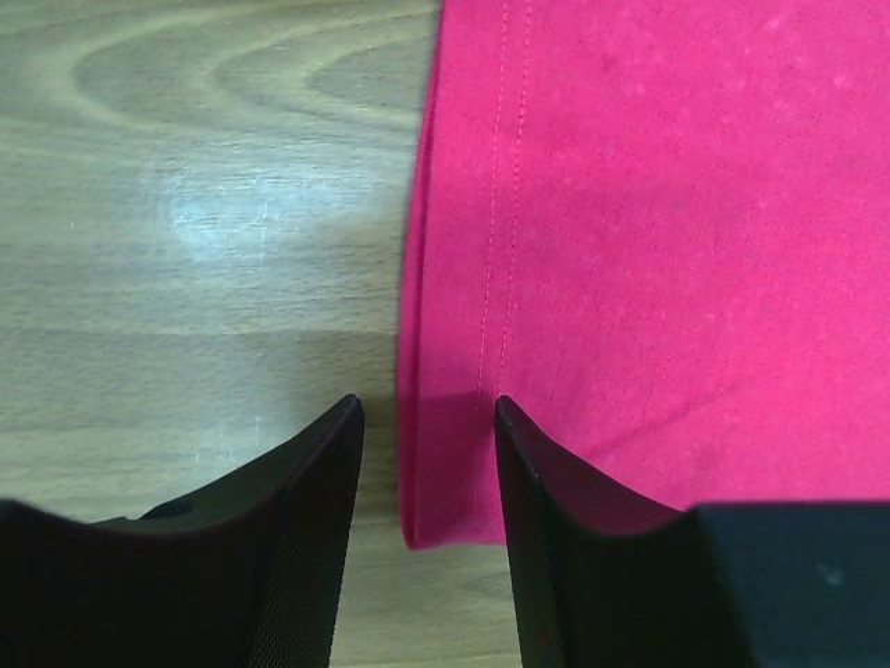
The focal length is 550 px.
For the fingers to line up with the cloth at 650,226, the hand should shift 6.3 cm to the right.
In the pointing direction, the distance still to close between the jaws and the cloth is 4.1 cm.
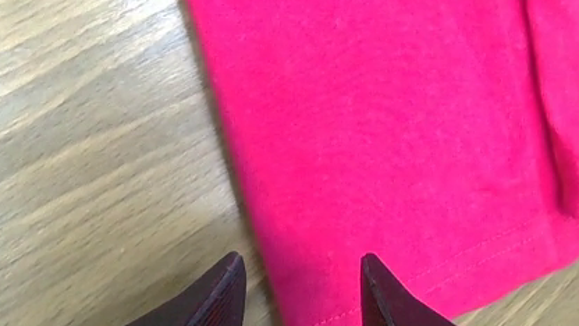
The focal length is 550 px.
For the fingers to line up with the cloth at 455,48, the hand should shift 5.4 cm to the right.
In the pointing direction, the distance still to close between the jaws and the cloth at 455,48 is 8.5 cm.
